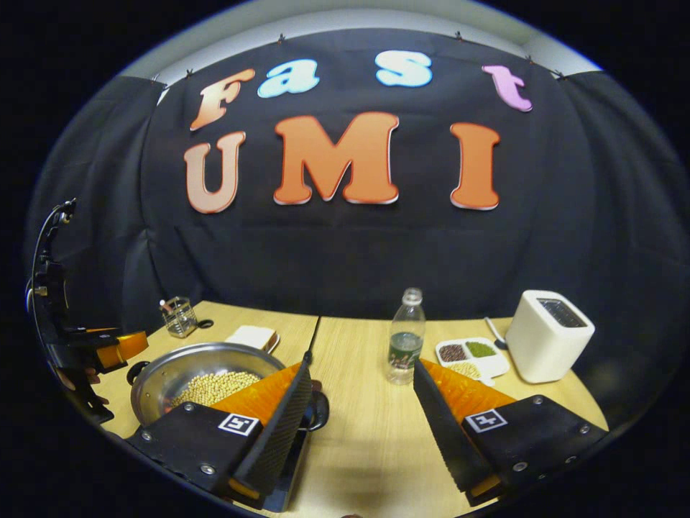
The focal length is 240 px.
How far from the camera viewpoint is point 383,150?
56.5 centimetres

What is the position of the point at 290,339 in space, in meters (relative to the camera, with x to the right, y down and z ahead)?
(-0.139, 0.224, 0.529)

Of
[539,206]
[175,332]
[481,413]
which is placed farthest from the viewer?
[539,206]

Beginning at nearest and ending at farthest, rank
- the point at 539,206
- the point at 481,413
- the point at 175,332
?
the point at 481,413 < the point at 175,332 < the point at 539,206

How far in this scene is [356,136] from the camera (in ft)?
1.82

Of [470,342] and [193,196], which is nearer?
[470,342]

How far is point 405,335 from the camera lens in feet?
1.12

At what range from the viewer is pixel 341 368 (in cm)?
43.4

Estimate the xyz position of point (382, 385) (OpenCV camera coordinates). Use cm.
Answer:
(7.0, 27.9, 38.0)

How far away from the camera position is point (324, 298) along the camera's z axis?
726 millimetres

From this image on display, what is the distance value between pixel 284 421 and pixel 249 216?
0.67 meters

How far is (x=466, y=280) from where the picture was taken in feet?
2.14

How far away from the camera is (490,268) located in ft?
2.06

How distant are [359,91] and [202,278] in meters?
0.88

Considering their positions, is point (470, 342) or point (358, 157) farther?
point (358, 157)

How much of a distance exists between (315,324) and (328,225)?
0.32m

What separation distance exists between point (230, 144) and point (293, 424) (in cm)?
75.8

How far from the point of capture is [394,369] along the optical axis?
0.37 metres

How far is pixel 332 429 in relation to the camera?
276mm

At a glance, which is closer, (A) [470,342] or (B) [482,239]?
(A) [470,342]

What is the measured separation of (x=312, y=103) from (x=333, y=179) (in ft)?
0.96

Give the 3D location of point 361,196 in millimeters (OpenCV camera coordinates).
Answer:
(45, -198, 615)

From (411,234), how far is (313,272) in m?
0.32
